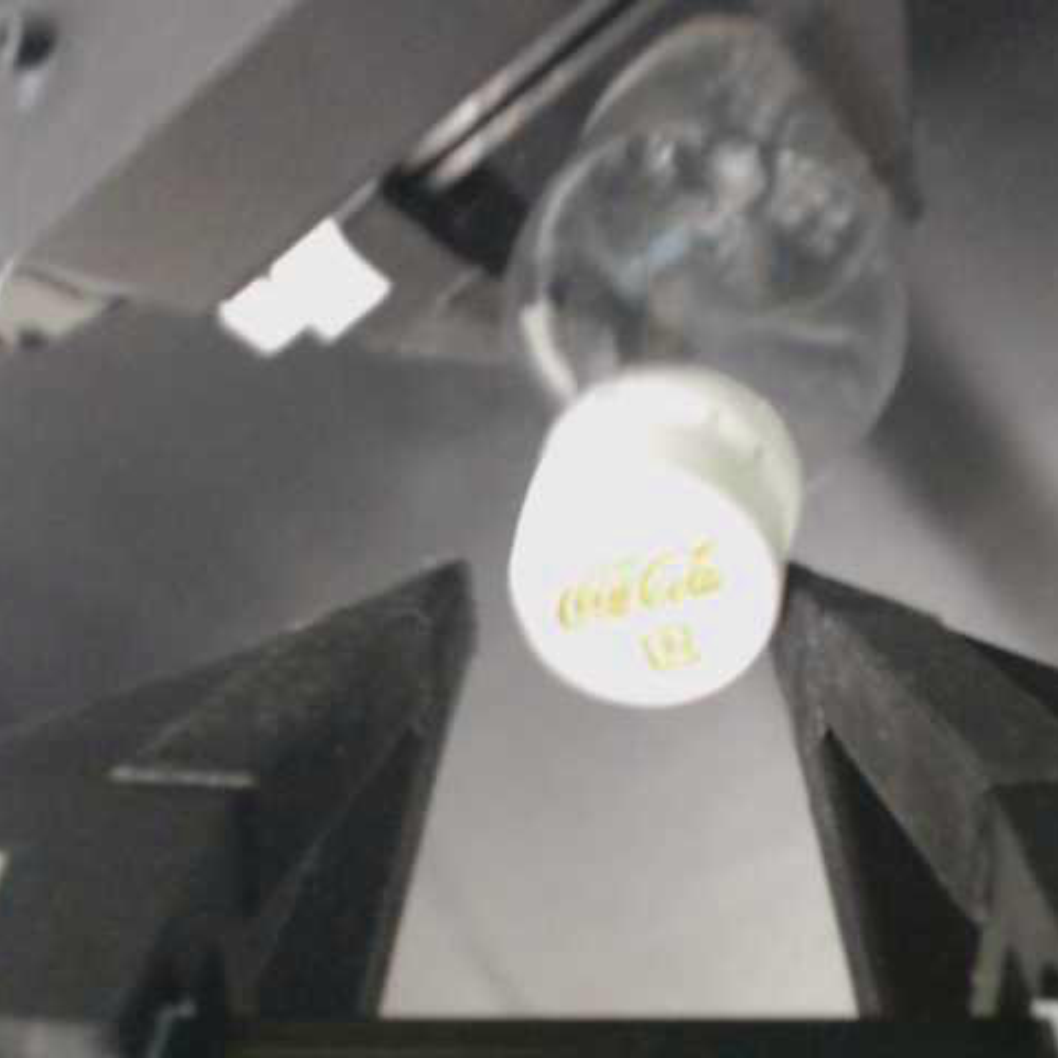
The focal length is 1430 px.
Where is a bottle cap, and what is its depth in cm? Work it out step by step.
Location: (660, 519)
Edges: (620, 701), (690, 367)
Span in the image = √((690 − 620)² + (701 − 367)²) = 341 px
True span ≈ 4.4 cm
Distance from the camera = focal length × true span ÷ span in the image = 1430 × 4.4 ÷ 341 = 18.5 cm
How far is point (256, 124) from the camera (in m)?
0.152
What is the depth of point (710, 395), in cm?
18.1
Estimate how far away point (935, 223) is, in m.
0.343
